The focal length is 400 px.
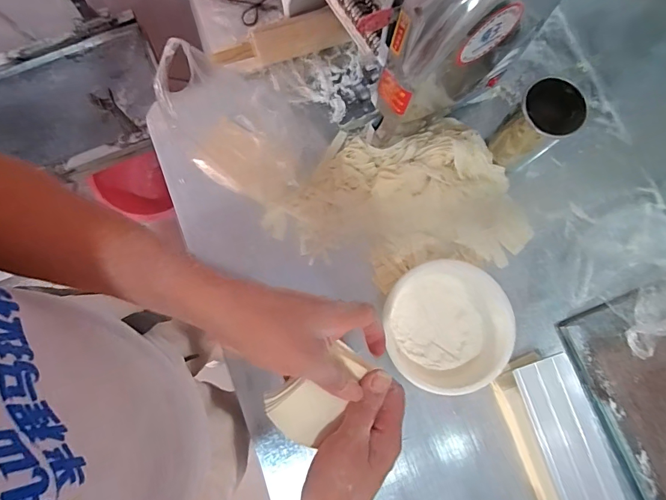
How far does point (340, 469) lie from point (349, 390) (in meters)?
0.060

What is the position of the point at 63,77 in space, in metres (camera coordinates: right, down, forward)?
(-0.693, -0.443, 1.035)

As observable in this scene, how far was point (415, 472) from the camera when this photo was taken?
628 millimetres

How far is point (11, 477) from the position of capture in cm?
20.6

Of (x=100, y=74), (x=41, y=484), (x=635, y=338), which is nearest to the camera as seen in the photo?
(x=41, y=484)

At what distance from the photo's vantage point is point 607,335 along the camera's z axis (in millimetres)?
653

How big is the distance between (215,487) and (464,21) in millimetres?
618

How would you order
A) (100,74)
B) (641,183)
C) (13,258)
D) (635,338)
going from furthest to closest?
1. (100,74)
2. (641,183)
3. (635,338)
4. (13,258)

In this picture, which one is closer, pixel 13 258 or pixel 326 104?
pixel 13 258

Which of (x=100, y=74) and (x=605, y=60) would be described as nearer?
(x=605, y=60)

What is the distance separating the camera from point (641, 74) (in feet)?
2.490

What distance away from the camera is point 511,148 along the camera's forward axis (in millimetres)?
659

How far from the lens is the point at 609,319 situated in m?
0.657

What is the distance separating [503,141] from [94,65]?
1.031 metres

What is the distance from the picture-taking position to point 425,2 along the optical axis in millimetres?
368

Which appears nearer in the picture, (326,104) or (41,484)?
(41,484)

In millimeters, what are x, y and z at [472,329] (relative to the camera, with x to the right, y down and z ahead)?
(224, 127, 647)

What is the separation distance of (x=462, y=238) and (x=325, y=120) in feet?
1.042

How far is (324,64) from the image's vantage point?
74.4cm

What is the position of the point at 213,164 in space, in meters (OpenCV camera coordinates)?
(-0.200, -0.142, 0.671)

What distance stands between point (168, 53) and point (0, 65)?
810 mm

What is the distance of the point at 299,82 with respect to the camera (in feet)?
2.381

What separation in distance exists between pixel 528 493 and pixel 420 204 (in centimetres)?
47.5
